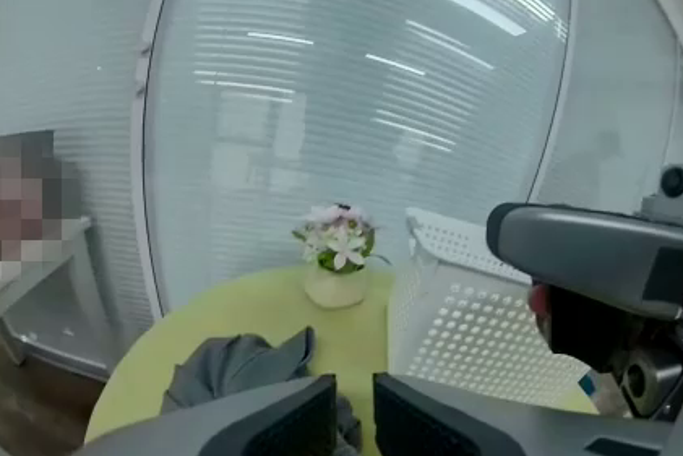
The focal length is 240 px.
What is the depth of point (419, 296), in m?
0.26
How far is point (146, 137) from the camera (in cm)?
44.5
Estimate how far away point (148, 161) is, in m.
0.47
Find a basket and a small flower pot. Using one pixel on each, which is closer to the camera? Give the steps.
Basket: pixel (463, 326), depth ≈ 26.5 cm
Small flower pot: pixel (330, 289), depth ≈ 45.5 cm
Comparison: 26.5 < 45.5
Closer to the camera: basket
